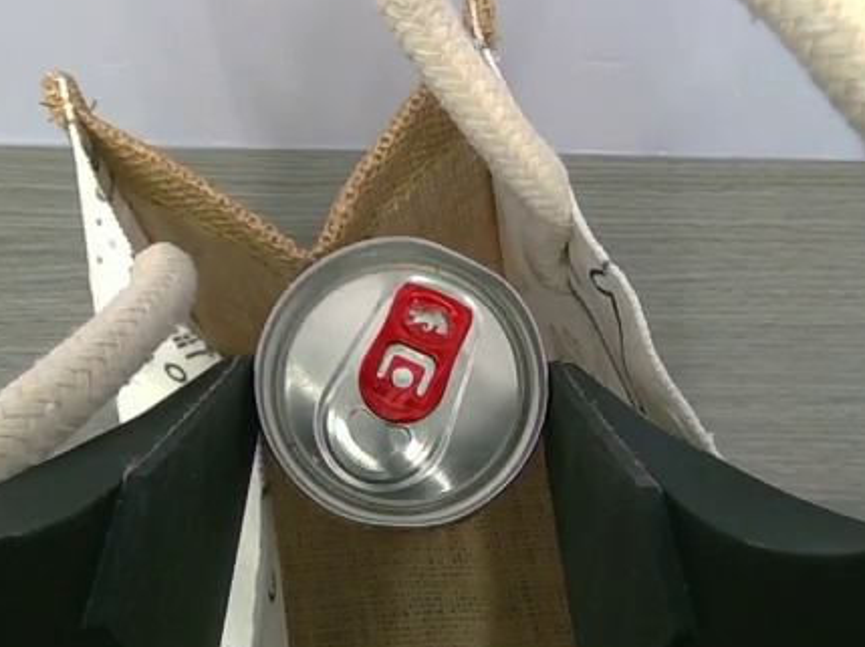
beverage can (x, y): (400,377)
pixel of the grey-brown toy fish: Not in the image
